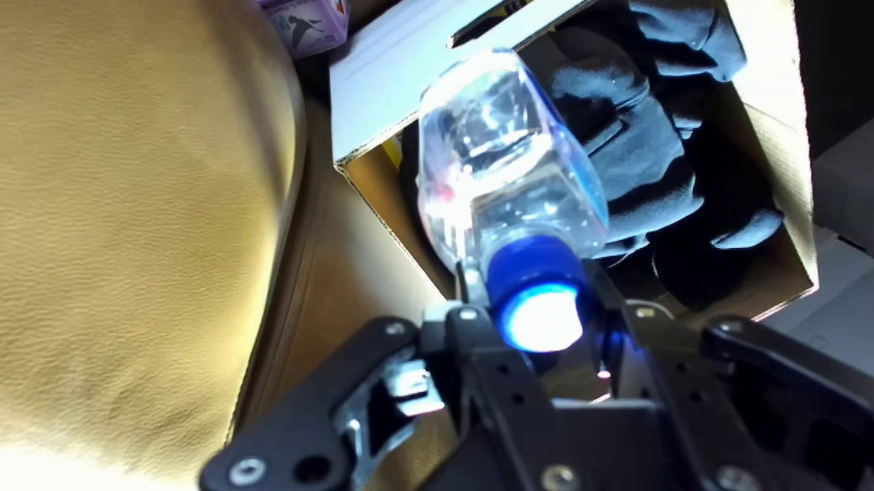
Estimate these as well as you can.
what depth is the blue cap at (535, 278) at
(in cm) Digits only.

14.4

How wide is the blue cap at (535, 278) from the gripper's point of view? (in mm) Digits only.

26

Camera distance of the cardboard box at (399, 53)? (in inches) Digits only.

15.9

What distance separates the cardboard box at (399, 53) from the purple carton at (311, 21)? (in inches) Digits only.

4.3

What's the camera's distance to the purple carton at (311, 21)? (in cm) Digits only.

45.2

